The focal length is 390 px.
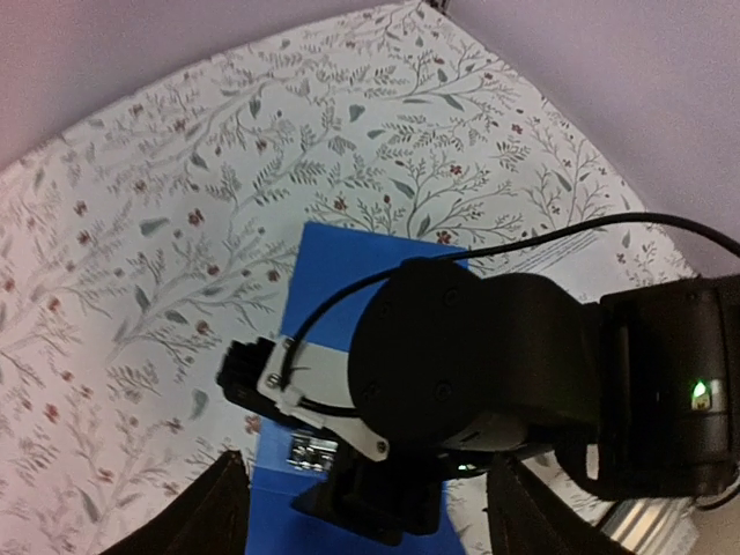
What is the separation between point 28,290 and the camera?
0.301m

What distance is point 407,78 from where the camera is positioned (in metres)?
0.472

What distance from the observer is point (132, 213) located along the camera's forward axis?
34.9 centimetres

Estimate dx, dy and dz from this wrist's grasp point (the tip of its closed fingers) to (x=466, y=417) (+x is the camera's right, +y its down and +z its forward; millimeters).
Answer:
(25, -16, 0)

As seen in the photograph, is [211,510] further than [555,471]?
No

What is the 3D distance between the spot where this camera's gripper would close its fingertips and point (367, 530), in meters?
0.129

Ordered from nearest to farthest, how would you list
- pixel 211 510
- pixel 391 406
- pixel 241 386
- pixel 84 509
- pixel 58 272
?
1. pixel 211 510
2. pixel 391 406
3. pixel 241 386
4. pixel 84 509
5. pixel 58 272

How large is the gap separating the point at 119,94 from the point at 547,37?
2.012ft

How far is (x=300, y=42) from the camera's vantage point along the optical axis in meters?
0.480

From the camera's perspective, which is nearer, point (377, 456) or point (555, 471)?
point (377, 456)

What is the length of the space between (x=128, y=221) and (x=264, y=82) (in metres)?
0.235

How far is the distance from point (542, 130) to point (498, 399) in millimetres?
487

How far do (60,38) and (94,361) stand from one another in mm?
352

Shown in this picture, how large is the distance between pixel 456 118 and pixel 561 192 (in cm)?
15.7

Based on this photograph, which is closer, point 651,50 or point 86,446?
point 86,446

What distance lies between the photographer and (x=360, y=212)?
0.381 m

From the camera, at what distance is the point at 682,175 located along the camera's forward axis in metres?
0.412

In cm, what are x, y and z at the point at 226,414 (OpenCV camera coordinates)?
(-11.4, 11.6, 29.2)

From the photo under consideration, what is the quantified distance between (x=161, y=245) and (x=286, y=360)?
0.761 ft

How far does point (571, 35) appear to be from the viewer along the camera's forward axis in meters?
0.451

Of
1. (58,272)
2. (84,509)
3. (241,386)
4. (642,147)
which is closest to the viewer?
(241,386)

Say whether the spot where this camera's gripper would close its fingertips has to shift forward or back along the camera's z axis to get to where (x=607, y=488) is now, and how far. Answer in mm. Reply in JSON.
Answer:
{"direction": "forward", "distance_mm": 21}

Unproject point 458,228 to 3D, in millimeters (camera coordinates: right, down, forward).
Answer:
(92, -44, 388)

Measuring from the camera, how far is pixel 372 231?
1.226 ft

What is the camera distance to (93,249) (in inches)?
12.96

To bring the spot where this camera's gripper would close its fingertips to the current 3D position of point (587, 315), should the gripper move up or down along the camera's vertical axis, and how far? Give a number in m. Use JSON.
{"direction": "up", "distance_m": 0.038}

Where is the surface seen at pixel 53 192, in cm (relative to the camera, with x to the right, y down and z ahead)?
(-35.8, -9.0, 34.6)
